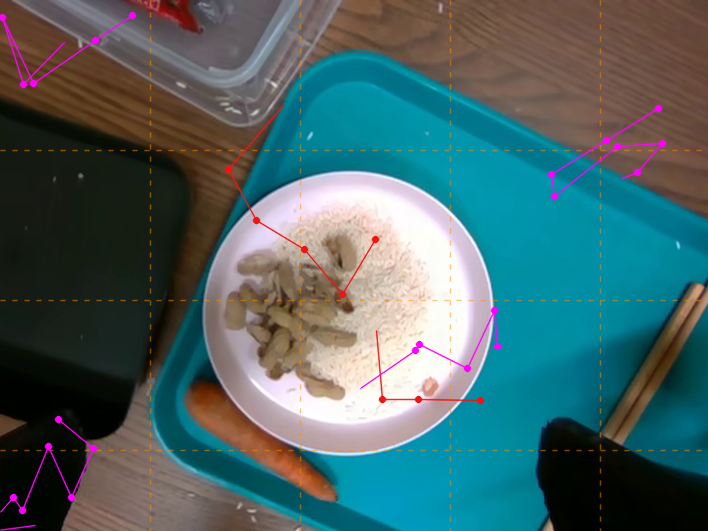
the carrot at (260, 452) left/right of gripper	left
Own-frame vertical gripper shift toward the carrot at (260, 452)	down
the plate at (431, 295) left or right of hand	right
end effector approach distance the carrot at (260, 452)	6.3 in
